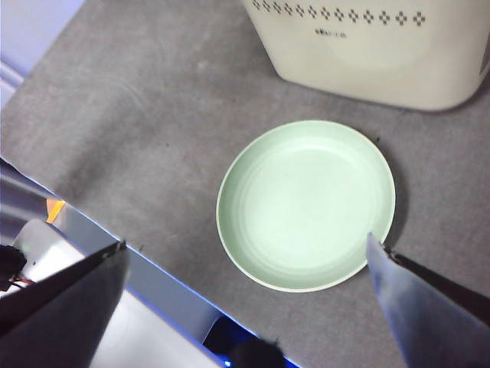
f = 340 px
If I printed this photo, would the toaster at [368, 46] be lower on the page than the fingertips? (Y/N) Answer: N.
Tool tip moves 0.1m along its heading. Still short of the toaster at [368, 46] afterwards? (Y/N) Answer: Y.
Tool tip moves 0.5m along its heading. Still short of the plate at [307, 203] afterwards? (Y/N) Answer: N.
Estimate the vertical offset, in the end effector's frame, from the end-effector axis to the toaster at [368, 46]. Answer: Up: 0.074m.
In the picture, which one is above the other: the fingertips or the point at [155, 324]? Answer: The fingertips.
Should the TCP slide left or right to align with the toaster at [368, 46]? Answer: Right.
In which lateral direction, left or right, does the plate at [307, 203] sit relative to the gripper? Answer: Right.
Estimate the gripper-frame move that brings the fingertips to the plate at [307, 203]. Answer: Right: 0.065m; down: 0.092m; forward: 0.244m.
